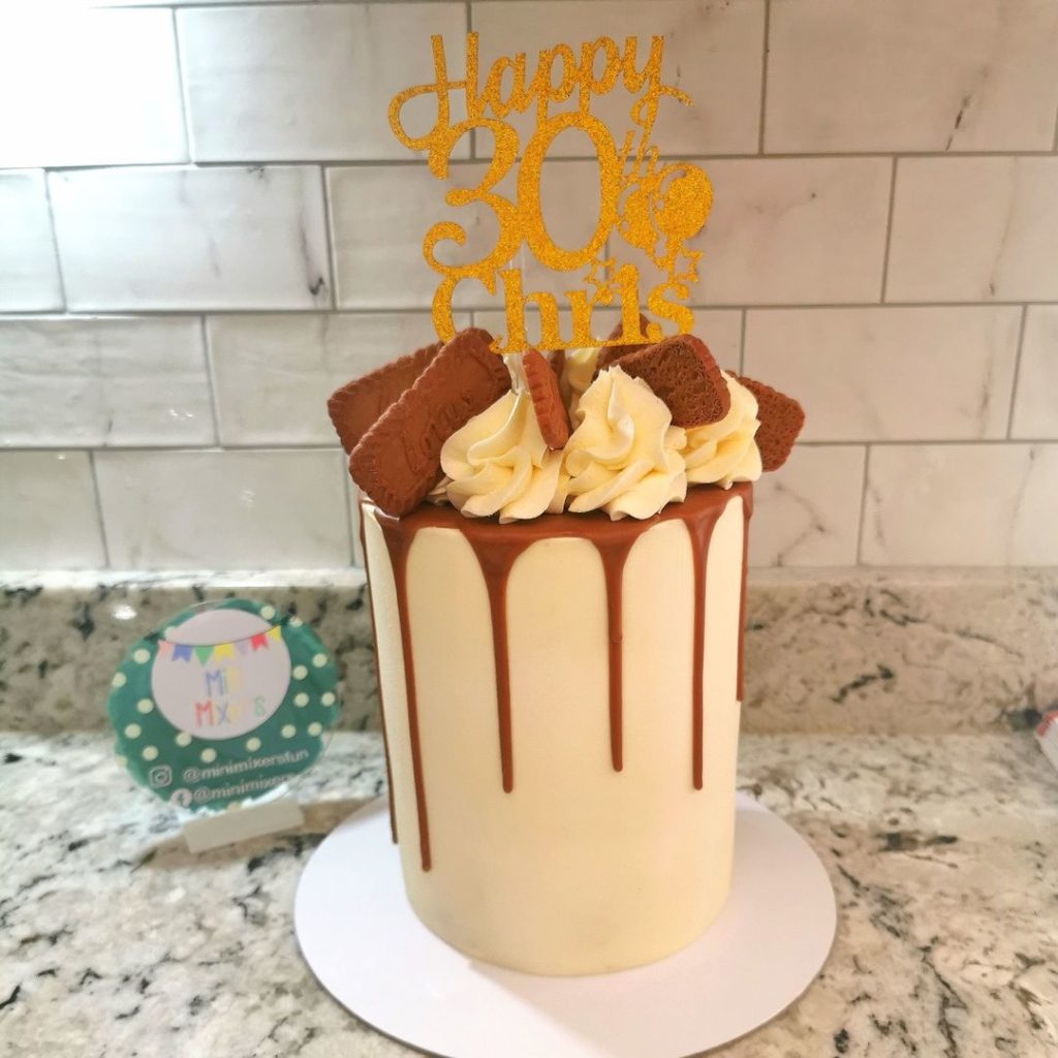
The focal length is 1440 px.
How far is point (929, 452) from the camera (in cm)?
76.3
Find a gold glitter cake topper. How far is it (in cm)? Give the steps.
Position in the image: (624, 188)
Edges: (475, 33), (653, 341)
Apparent size = √((653 − 475)² + (341 − 33)²) = 356 px
Actual size ≈ 14.9 cm
Distance = focal length × actual size / apparent size = 1440 × 14.9 / 356 = 60.3 cm
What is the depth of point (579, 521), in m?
0.56
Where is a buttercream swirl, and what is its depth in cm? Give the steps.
Position in the image: (624, 449)
Edges: (615, 366), (631, 517)
Apparent size = √((631 − 615)² + (517 − 366)²) = 152 px
Actual size ≈ 5.9 cm
Distance = focal length × actual size / apparent size = 1440 × 5.9 / 152 = 55.9 cm
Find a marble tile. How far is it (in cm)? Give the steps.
Position in the image: (192, 238)
Edges: (57, 234), (325, 240)
Apparent size = √((325 − 57)² + (240 − 234)²) = 268 px
Actual size ≈ 13.8 cm
Distance = focal length × actual size / apparent size = 1440 × 13.8 / 268 = 74.1 cm
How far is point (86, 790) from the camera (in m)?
0.75
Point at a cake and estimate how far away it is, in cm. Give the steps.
Position in the image: (562, 635)
Edges: (557, 355), (567, 969)
Apparent size = √((567 − 557)² + (969 − 355)²) = 614 px
Actual size ≈ 24.6 cm
Distance = focal length × actual size / apparent size = 1440 × 24.6 / 614 = 57.7 cm
